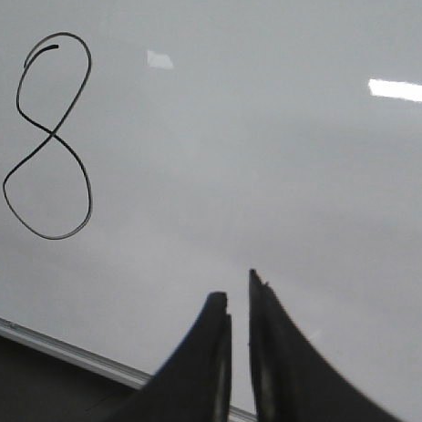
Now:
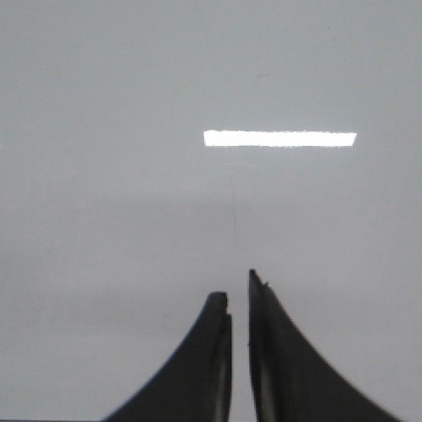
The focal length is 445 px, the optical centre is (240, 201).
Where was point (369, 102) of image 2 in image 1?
out of view
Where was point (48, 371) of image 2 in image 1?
hidden
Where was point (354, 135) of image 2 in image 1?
out of view
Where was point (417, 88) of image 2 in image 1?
out of view
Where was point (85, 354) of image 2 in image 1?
hidden
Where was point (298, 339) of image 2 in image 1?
on the gripper
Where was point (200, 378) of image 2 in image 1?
on the gripper
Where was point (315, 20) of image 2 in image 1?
out of view
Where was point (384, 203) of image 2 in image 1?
out of view
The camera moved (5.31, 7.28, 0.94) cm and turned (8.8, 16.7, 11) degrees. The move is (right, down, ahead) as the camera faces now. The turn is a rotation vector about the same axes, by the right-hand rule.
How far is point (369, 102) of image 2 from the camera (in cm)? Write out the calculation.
In image 1: out of view, so can't triangulate
Depth by eye ~ 29.2 cm
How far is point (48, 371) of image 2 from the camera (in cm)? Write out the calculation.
In image 1: hidden, so can't triangulate
Depth by eye ~ 30.7 cm
